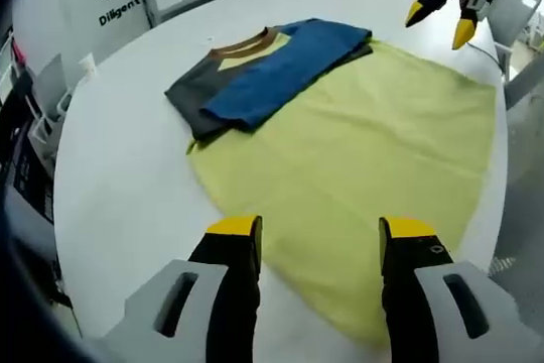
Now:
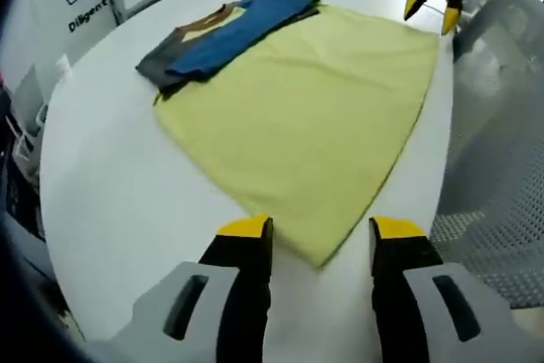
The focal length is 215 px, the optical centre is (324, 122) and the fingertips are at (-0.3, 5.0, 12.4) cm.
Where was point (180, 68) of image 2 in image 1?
[218, 109]
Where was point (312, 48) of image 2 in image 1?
[369, 100]
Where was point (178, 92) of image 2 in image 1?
[217, 141]
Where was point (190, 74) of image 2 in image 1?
[232, 122]
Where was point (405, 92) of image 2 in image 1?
[466, 167]
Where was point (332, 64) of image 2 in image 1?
[391, 123]
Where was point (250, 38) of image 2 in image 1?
[300, 80]
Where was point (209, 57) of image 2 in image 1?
[252, 100]
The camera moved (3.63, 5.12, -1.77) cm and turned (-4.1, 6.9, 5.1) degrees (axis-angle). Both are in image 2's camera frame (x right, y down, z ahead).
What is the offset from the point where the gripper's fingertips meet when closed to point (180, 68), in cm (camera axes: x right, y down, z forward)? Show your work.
Same point in image 1: (218, 109)
Lens distortion: too large to triangulate
Depth by eye: about 22.7 cm
Right of the camera: about -18.7 cm
Down from the camera: about -7.1 cm
Offset = (right, down, depth) - fingertips = (-18.7, -7.1, 22.7) - (-0.3, 5.0, 12.4) = (-18.4, -12.1, 10.3) cm
Between the fingers? no
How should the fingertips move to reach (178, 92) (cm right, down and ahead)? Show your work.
Same point in image 1: (217, 141)
Lens distortion: too large to triangulate
Depth by eye: about 20.9 cm
Right of the camera: about -17.2 cm
Down from the camera: about -3.6 cm
Offset = (right, down, depth) - fingertips = (-17.2, -3.6, 20.9) - (-0.3, 5.0, 12.4) = (-16.9, -8.6, 8.5) cm
Between the fingers? no
